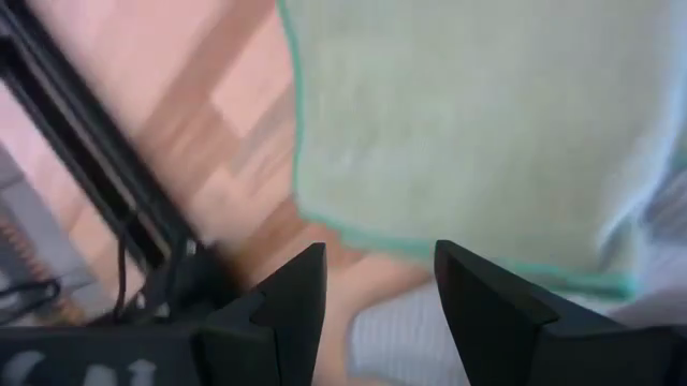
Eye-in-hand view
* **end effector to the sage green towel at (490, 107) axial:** 4.3in.
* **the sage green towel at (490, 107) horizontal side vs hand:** Right.
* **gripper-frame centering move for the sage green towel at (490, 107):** Right 2.8in, up 1.4in.
